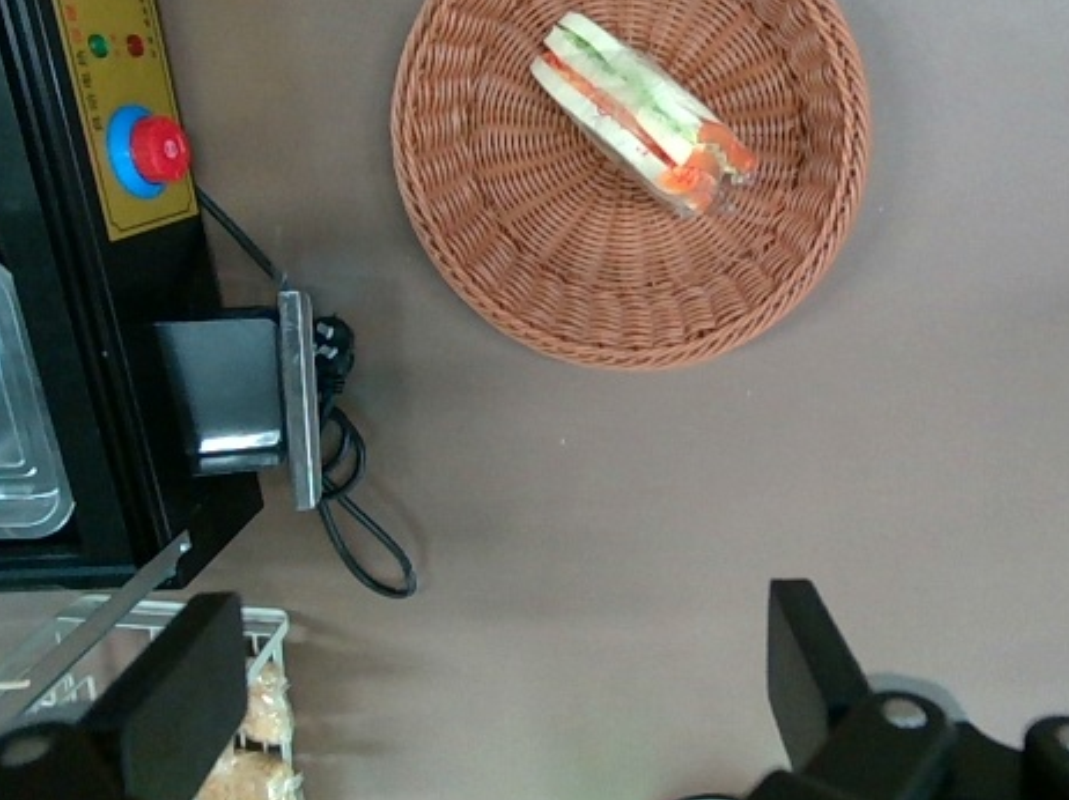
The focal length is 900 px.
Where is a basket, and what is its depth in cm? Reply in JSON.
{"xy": [496, 213], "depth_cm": 61.0}
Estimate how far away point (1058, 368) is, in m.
0.620
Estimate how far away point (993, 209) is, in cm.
59.5
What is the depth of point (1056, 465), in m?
0.638
